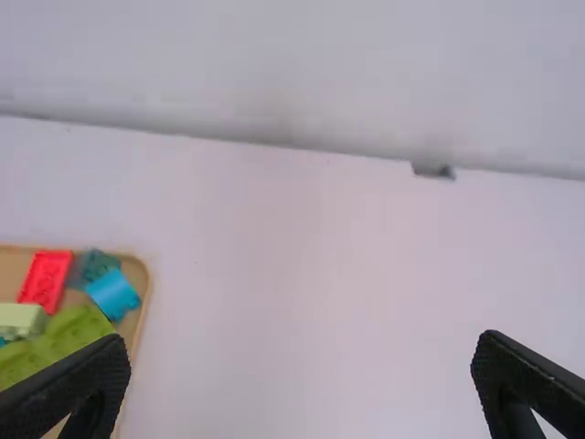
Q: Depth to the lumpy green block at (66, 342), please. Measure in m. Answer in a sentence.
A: The lumpy green block at (66, 342) is at a depth of 0.285 metres.
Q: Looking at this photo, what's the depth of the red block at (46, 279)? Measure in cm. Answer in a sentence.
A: Along the camera's viewing axis, the red block at (46, 279) is 32.5 centimetres out.
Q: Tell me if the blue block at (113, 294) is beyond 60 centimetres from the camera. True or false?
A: False.
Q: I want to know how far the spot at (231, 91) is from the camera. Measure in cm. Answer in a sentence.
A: The distance from the camera to the spot at (231, 91) is 46.6 centimetres.
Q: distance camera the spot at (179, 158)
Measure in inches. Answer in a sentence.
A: In this image, the depth of the spot at (179, 158) is roughly 18.4 inches.
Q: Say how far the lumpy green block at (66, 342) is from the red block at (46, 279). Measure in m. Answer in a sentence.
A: The estimated distance from the red block at (46, 279) to the lumpy green block at (66, 342) is 0.075 metres.
